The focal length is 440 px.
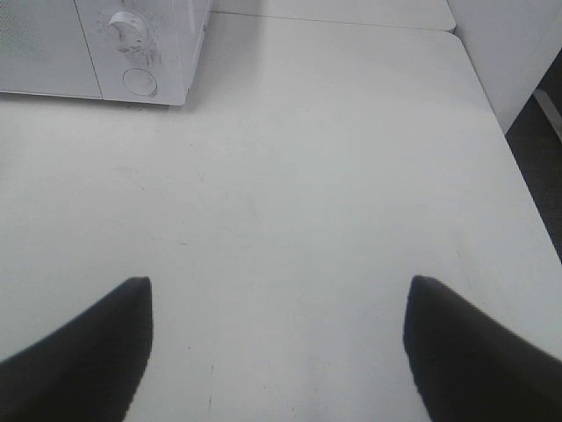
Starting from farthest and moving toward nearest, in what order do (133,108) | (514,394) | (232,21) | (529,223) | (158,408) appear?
1. (232,21)
2. (133,108)
3. (529,223)
4. (158,408)
5. (514,394)

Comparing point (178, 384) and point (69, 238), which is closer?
point (178, 384)

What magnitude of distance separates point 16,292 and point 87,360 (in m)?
0.344

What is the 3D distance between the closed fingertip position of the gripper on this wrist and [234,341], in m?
0.251

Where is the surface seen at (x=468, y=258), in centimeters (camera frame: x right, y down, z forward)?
(17.9, 6.2, 42.0)

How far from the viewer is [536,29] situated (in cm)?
49.8

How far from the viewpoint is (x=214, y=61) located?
1.956 ft

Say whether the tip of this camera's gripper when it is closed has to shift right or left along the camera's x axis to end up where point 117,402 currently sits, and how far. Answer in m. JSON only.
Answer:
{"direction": "left", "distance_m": 0.035}

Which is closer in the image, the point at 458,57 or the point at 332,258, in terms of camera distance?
the point at 332,258

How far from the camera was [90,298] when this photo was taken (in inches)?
14.48

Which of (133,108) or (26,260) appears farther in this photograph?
(133,108)

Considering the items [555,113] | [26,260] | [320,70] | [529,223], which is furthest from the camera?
[555,113]

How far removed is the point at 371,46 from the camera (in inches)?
25.63

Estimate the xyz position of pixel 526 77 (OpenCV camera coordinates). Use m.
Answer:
(0.295, -0.139, 0.532)

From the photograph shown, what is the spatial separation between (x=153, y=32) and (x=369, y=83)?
0.290 m

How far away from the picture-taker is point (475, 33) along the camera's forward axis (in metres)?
0.643

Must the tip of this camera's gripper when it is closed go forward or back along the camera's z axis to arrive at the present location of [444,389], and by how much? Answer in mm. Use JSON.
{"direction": "back", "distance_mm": 22}

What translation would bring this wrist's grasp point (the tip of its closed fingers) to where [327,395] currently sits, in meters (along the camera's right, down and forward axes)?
(0.035, 0.120, 0.211)

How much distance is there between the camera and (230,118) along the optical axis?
0.526 meters

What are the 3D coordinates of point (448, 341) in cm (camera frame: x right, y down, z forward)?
(3.7, 3.2, 9.7)

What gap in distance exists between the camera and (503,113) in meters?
0.574

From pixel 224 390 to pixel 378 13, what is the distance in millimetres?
612

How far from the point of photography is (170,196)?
1.453 feet

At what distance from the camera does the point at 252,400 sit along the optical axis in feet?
1.069

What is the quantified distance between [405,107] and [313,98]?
11.8cm

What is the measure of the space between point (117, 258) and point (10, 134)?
0.212 metres

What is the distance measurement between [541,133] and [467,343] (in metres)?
1.866
